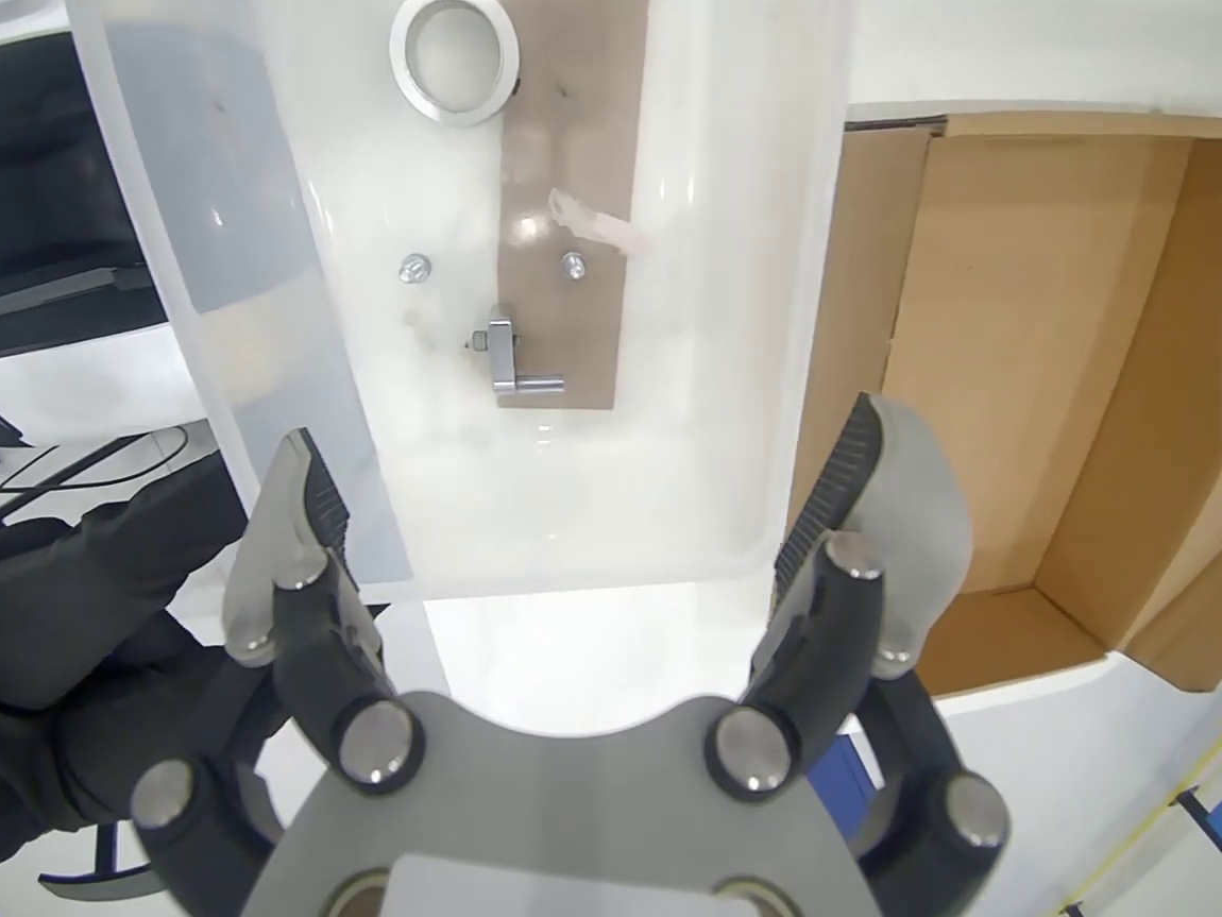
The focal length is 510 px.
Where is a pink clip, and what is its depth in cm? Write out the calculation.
Location: (600, 224)
Edge pixels: (548, 205), (643, 248)
Span in pixels = √((643 - 548)² + (248 - 205)²) = 104 px
Physical span ≈ 4.8 cm
Distance = focal length × physical span / span in pixels = 510 × 4.8 / 104 = 23.5 cm
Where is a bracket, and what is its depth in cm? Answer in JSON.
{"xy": [510, 362], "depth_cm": 25.2}
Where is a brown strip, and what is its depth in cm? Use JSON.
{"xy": [569, 150], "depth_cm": 21.6}
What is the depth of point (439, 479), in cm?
28.6
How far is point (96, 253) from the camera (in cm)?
55.4
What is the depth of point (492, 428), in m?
0.275
